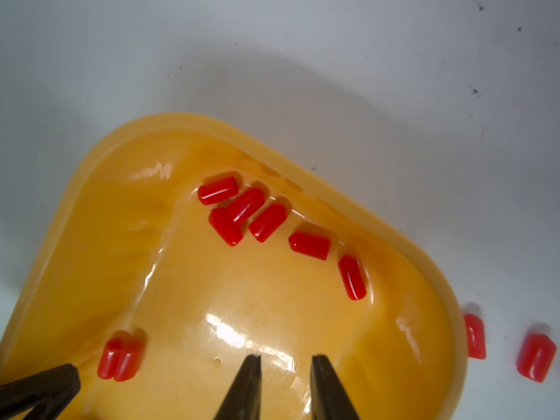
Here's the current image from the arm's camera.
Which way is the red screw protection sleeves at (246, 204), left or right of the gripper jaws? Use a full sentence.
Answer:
For alignment with the red screw protection sleeves at (246, 204), the direction of travel is left.
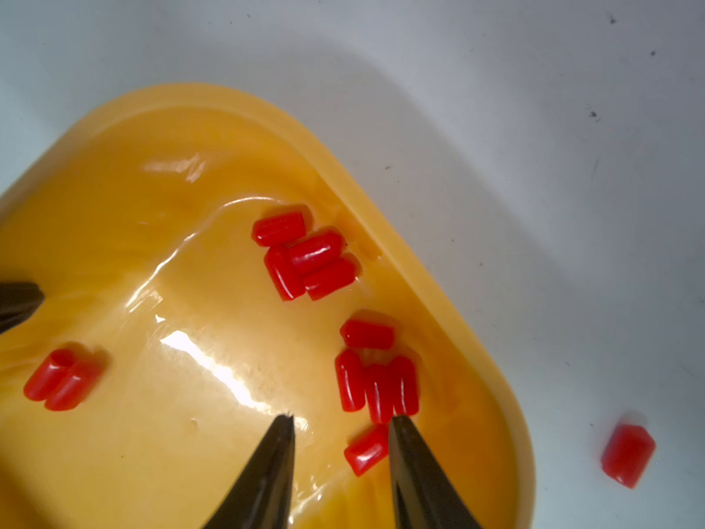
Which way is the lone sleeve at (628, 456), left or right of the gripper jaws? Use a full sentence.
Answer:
For alignment with the lone sleeve at (628, 456), the direction of travel is right.
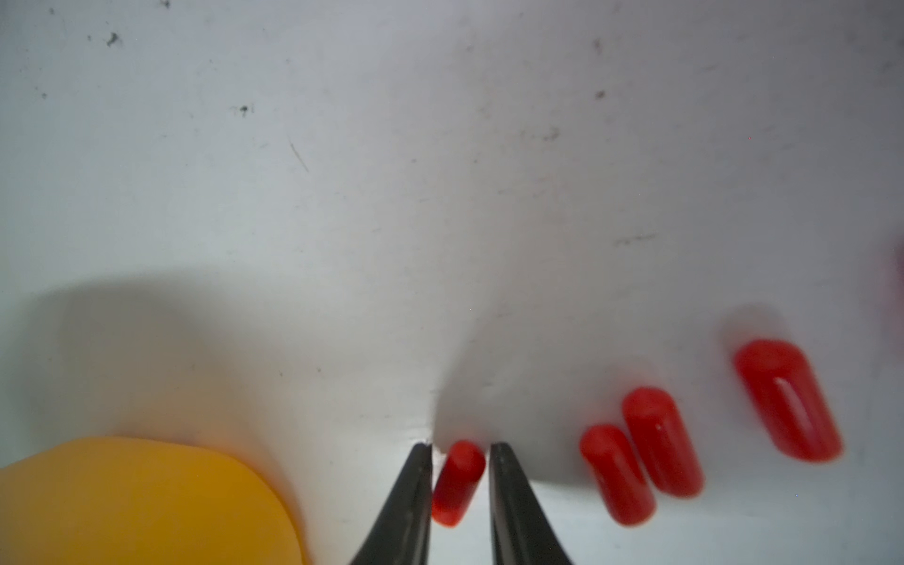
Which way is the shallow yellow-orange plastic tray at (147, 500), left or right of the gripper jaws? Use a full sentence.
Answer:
For alignment with the shallow yellow-orange plastic tray at (147, 500), the direction of travel is left.
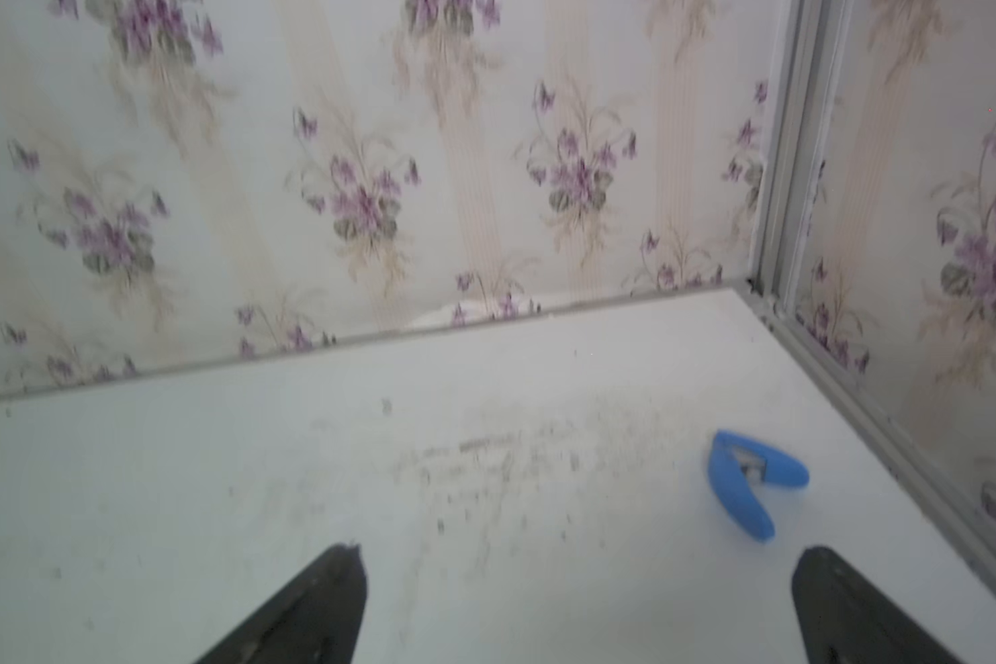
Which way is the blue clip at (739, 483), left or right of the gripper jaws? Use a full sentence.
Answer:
For alignment with the blue clip at (739, 483), the direction of travel is right.
